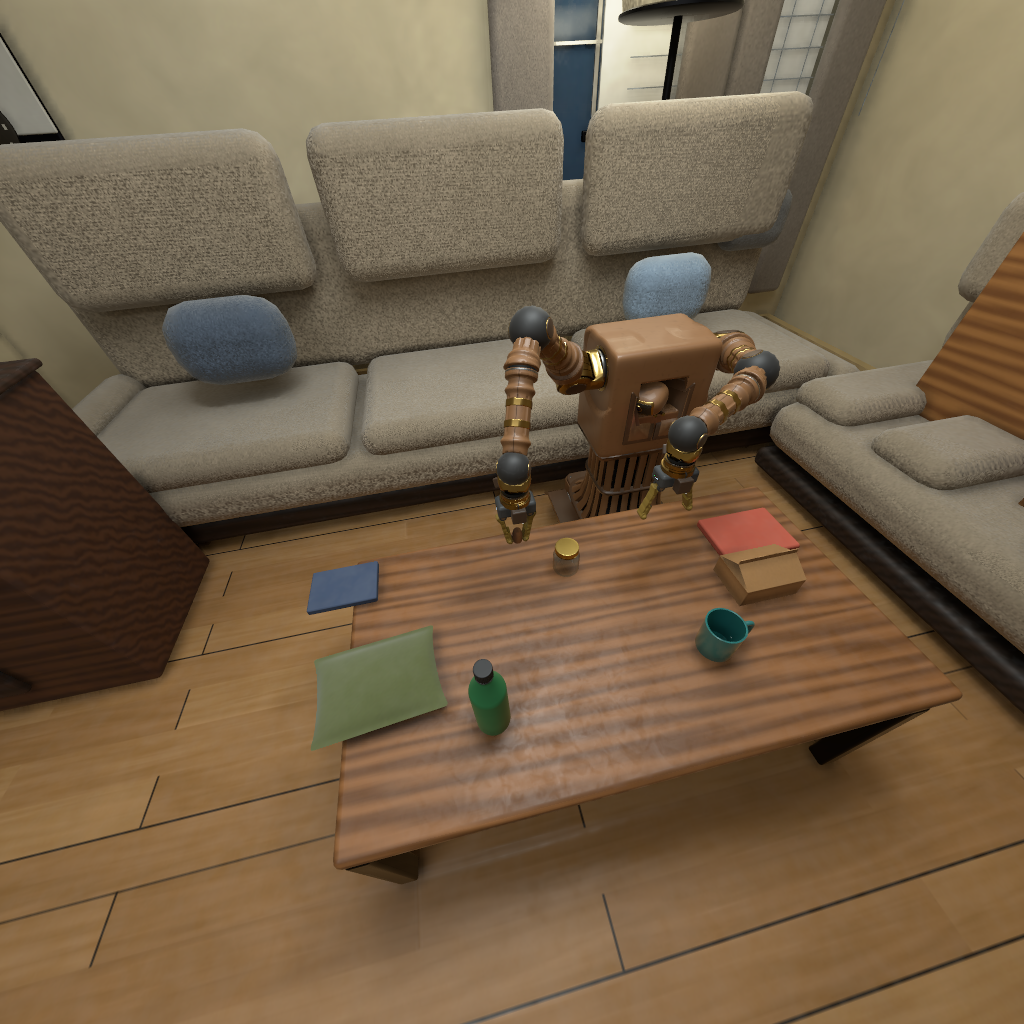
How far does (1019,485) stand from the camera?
1338 millimetres

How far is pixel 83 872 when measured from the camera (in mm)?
1056

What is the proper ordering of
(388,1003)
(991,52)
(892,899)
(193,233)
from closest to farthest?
(388,1003) → (892,899) → (193,233) → (991,52)

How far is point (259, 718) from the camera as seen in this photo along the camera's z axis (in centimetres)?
131.1

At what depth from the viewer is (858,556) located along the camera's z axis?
1.558 m

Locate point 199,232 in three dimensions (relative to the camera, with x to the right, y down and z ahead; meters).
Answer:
(-1.186, -1.061, 1.528)

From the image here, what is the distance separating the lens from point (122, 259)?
1535 mm

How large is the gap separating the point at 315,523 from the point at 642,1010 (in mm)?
1922

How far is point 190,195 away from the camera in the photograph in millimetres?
1455

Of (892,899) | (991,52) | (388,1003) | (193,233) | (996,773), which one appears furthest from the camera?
(991,52)

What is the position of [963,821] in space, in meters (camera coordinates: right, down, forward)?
(1.169, 0.801, 1.042)

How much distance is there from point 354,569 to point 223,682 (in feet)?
2.491

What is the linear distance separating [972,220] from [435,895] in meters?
3.698

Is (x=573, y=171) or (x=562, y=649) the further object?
(x=573, y=171)

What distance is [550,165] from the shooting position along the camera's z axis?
161.2 cm

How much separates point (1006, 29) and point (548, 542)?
3.219m

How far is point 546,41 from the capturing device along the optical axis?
194.1 cm

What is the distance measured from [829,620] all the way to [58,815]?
215.5 cm

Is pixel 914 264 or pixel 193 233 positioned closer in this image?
pixel 193 233

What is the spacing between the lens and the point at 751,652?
3.044 ft

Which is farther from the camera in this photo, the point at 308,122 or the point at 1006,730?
the point at 308,122

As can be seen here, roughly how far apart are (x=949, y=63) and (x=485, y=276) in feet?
8.590

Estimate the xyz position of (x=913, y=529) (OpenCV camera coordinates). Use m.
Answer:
(1.331, 0.058, 1.335)
